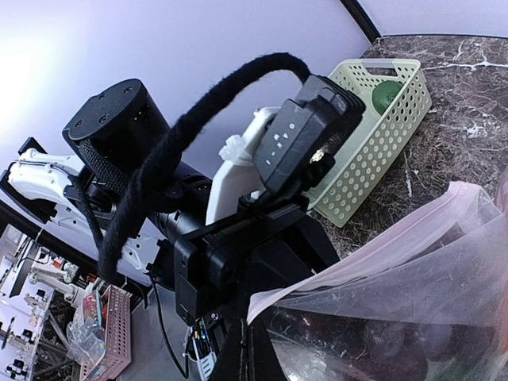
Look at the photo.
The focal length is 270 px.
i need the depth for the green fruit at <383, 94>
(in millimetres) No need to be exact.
approx. 381 millimeters
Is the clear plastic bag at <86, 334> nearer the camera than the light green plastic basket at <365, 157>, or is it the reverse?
the light green plastic basket
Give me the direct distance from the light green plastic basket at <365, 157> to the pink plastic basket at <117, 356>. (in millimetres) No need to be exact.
approx. 712 millimeters
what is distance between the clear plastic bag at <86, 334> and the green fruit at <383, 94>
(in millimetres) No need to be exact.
approx. 866 millimeters
